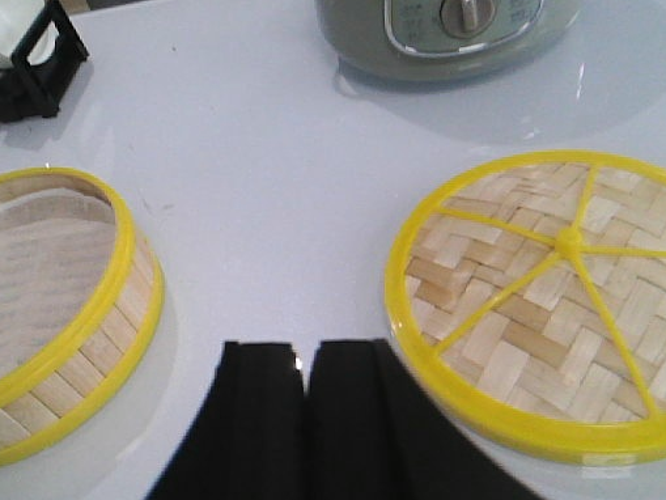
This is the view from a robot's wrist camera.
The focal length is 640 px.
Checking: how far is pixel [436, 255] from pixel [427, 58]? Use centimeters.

19.4 centimeters

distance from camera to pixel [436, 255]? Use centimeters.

42.1 centimeters

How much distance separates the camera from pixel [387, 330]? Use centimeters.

42.3 centimeters

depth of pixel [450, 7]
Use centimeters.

48.5 centimeters

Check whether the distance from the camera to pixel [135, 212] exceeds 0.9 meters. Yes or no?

No

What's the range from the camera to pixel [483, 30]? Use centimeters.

50.1 centimeters

